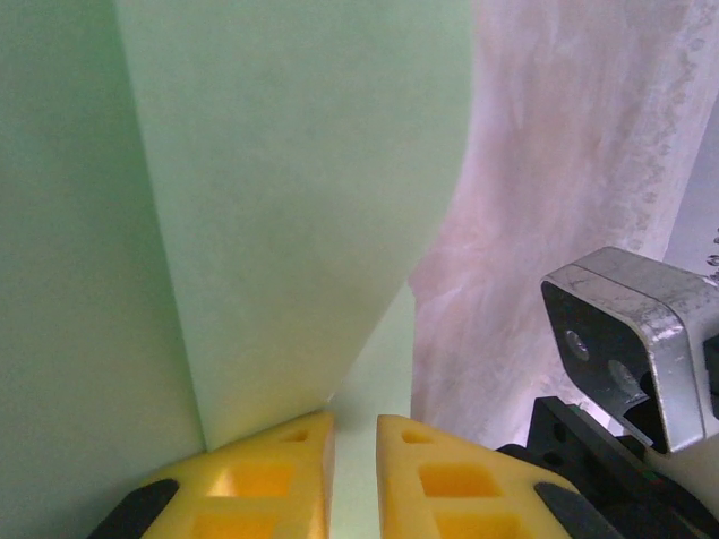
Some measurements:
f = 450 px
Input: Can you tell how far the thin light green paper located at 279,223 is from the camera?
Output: Somewhere near 6.7 centimetres.
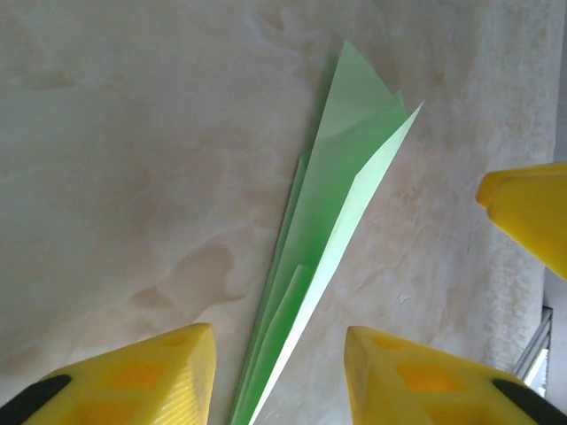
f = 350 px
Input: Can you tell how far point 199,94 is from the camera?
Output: Somewhere near 12.1 centimetres.
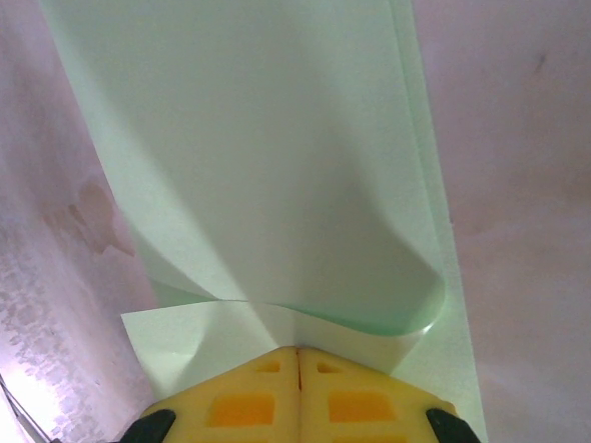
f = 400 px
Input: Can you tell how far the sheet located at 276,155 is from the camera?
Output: Somewhere near 7.6 centimetres.
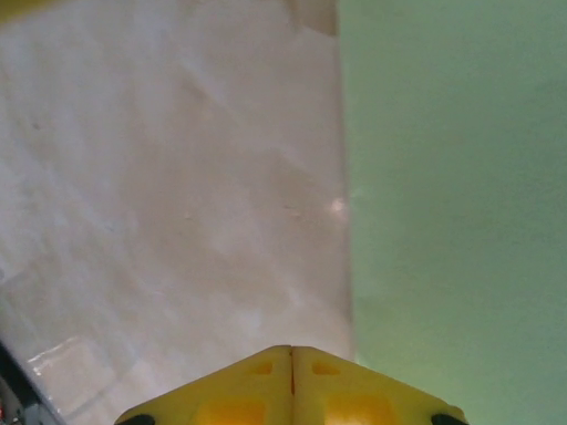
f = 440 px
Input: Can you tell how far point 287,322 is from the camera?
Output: Somewhere near 11.8 centimetres.
